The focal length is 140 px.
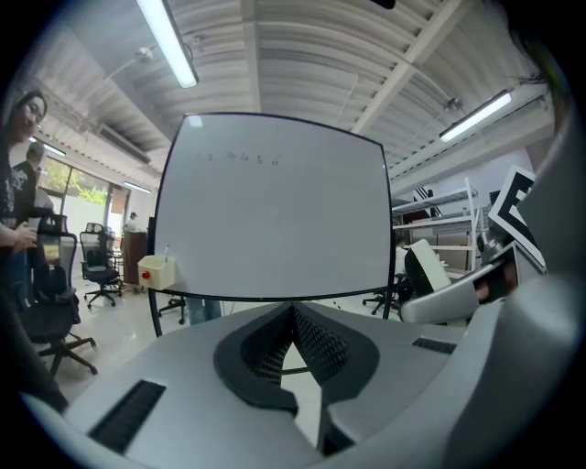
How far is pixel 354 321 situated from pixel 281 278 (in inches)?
19.85

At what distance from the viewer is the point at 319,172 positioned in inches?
24.10

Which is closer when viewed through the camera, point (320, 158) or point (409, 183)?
point (320, 158)

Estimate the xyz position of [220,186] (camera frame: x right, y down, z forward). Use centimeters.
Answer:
(-29.9, -19.8, 51.9)

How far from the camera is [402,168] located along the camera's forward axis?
283.3 centimetres

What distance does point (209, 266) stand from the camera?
49.4 centimetres

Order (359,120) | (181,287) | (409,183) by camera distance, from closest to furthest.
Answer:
1. (181,287)
2. (359,120)
3. (409,183)

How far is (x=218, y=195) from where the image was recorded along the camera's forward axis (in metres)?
0.516

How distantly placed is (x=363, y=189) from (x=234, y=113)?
783 mm

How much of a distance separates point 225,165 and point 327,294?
727mm

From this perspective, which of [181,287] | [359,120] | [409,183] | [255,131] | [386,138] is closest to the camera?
[181,287]

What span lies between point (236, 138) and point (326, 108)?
2.003 meters

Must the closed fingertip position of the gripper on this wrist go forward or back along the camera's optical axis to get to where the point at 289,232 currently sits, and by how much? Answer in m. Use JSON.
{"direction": "forward", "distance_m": 0.457}

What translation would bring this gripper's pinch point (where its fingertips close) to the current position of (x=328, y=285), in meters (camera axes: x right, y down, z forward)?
(0.153, 0.178, 0.479)

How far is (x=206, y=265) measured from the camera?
49.2 centimetres

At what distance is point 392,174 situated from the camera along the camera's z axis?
3318mm

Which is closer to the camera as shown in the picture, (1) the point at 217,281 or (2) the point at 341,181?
(1) the point at 217,281

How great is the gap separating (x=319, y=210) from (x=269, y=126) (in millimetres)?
483

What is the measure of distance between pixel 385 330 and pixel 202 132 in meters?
0.854

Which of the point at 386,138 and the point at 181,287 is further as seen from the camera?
the point at 386,138

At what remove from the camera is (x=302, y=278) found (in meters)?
0.567

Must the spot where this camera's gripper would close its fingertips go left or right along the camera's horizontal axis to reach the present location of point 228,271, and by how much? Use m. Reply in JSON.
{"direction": "left", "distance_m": 0.261}

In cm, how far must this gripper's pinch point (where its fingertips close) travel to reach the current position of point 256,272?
45.8

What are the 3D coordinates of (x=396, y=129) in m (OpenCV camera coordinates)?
(1.833, -1.834, 1.727)

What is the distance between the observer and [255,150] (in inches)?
21.93

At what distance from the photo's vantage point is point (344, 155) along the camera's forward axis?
0.651m

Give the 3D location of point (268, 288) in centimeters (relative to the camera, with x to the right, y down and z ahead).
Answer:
(-9.6, 22.1, 53.6)
